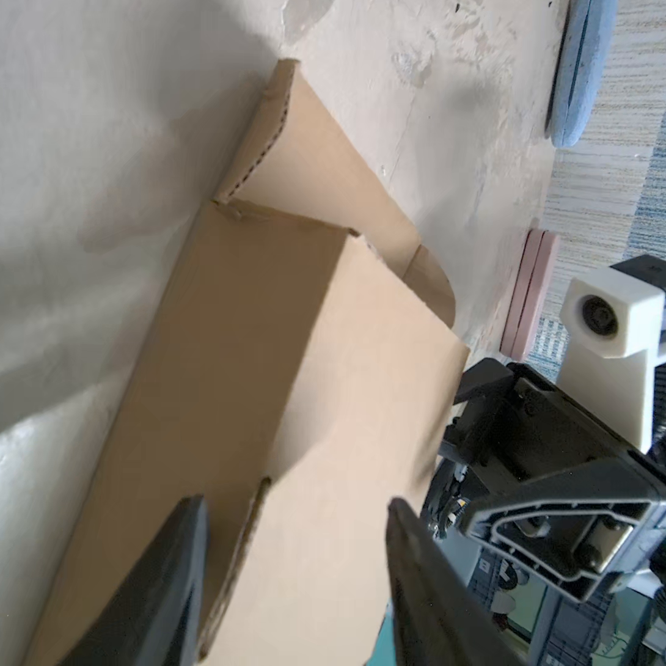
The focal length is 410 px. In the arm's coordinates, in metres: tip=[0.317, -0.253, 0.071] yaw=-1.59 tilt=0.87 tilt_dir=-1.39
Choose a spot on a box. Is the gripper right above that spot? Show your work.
Box: at (288, 377)
Going straight down, the gripper lands at: (271, 510)
Error right in the picture ≈ 0.007 m
Error up in the picture ≈ 0.029 m
Picture right, in the arm's axes = (cos(yaw), sin(yaw)) = (cos(-1.59), sin(-1.59)) = (-0.019, -1.000)
Picture up, in the arm's axes = (-sin(yaw), cos(yaw)) = (1.000, -0.019)
Move = error right · picture right + error up · picture up = 0.007 · (-0.019, -1.000) + 0.029 · (1.000, -0.019) = (0.029, -0.008) m
New position = tip + move = (0.317, -0.253) + (0.029, -0.008) = (0.346, -0.261) m
Length of the move = √(0.029² + (-0.008)²) = 0.030 m
Lined up (within 0.02 m)? 0.030 ≥ 0.02, so no
